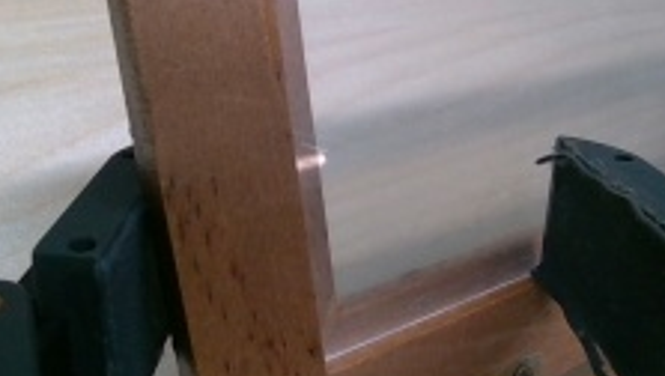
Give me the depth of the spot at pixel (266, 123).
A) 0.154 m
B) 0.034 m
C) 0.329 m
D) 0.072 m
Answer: D
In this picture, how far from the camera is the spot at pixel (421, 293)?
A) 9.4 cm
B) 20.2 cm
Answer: A
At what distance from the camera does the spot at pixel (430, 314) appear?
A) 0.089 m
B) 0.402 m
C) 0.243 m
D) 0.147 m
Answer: A
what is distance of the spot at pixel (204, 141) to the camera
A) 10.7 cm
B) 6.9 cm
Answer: B
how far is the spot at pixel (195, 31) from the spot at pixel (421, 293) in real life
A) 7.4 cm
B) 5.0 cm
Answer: B
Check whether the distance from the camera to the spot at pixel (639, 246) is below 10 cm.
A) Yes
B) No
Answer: A
